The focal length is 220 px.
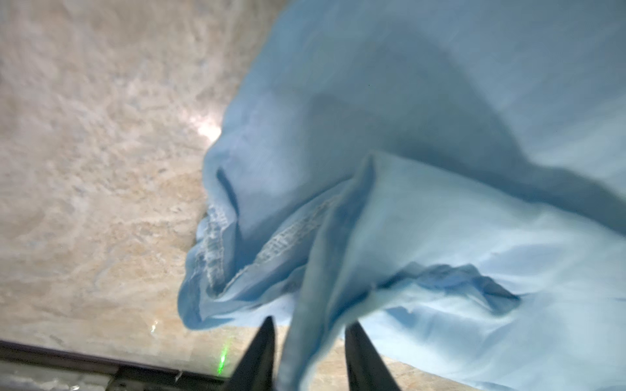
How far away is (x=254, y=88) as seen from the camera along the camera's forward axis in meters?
0.06

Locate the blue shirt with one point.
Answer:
(440, 237)

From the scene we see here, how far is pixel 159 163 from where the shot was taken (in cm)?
7.8

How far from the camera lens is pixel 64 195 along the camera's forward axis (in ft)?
0.28

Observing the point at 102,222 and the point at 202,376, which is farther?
the point at 202,376

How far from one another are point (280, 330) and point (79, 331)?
15.3 centimetres

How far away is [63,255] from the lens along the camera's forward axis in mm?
108

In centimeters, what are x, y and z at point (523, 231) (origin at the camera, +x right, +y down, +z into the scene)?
(7.9, 1.0, 8.1)

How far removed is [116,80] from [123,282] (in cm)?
11.0

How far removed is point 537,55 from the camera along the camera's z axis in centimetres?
5.8

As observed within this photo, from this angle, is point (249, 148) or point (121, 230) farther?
point (121, 230)

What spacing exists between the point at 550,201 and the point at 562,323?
109 mm

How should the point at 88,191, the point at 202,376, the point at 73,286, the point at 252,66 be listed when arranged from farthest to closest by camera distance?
the point at 202,376, the point at 73,286, the point at 88,191, the point at 252,66

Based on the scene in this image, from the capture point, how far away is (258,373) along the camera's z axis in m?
0.06

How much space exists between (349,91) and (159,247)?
107 millimetres

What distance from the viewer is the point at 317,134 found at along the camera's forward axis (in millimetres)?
67

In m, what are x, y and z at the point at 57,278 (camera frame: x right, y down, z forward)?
(-0.138, 0.040, 0.120)

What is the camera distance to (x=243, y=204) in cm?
8.1
